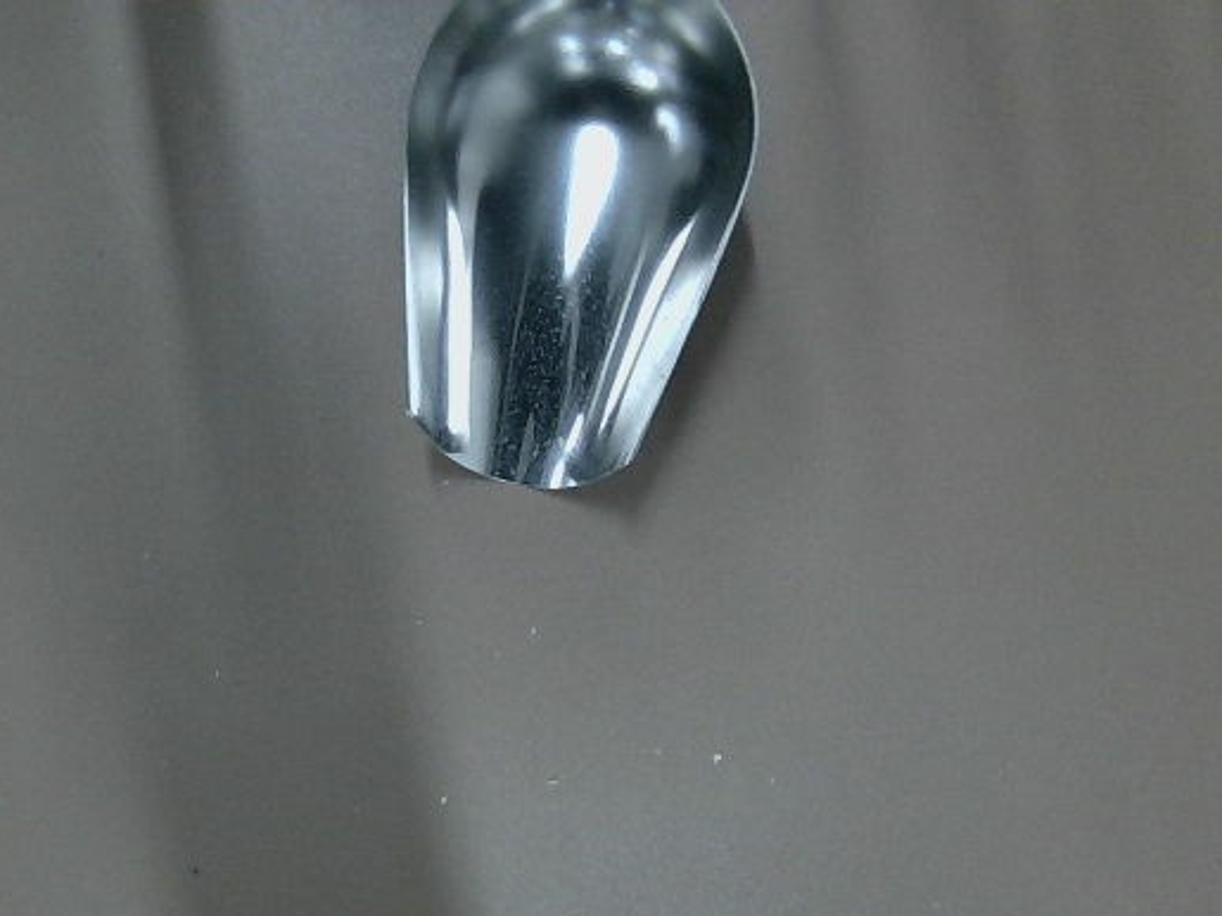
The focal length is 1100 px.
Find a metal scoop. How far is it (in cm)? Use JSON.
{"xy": [582, 148], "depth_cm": 31.0}
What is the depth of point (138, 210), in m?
0.35
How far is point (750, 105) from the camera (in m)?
0.30
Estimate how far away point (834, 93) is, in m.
0.34
